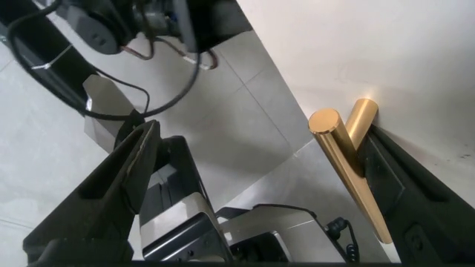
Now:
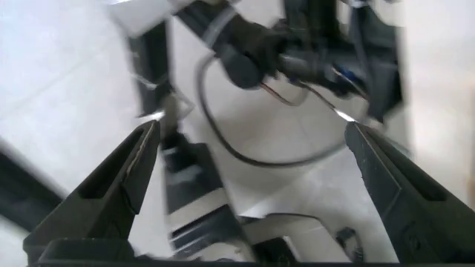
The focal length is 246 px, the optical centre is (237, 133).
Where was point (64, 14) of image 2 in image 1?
out of view
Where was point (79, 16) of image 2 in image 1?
out of view
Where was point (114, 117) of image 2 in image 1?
[65, 127]
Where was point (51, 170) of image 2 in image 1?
[12, 184]
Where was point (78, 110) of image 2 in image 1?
[21, 123]
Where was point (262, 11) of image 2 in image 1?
out of view
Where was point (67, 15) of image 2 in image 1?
out of view
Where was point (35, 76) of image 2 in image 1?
out of view
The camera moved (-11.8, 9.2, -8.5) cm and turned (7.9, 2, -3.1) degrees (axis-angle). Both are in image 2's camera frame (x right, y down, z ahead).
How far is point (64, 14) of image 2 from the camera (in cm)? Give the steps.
Match in image 1: out of view, so can't triangulate
Depth ≈ 55.2 cm
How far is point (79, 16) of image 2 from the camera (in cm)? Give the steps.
Match in image 1: out of view, so can't triangulate
Depth ≈ 56.0 cm
